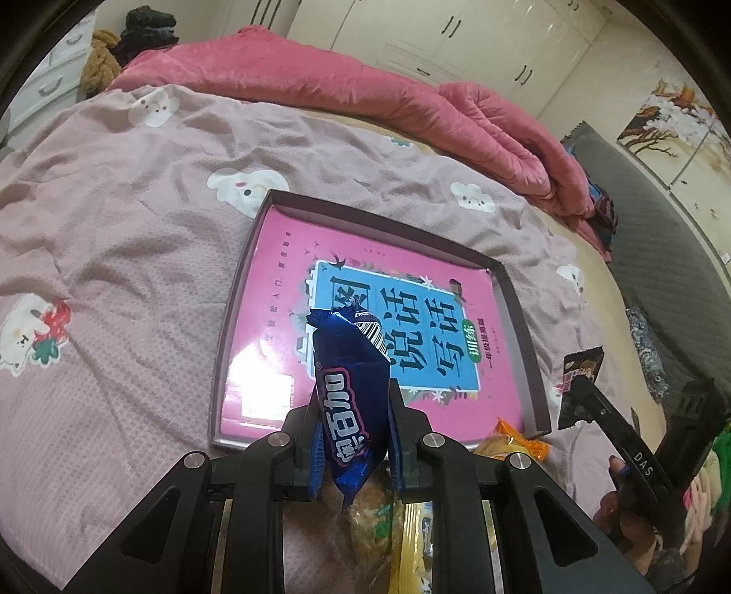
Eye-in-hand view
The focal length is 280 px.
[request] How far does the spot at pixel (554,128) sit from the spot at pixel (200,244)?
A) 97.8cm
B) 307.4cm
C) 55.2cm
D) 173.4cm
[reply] B)
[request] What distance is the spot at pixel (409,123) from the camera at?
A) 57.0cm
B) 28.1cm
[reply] A)
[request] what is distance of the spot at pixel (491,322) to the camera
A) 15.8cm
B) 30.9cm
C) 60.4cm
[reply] B)
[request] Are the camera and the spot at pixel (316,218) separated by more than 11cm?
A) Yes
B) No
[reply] A)
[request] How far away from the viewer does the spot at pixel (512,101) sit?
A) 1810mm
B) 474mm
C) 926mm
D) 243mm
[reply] A)
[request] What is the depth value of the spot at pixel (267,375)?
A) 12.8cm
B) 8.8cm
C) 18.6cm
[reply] C)
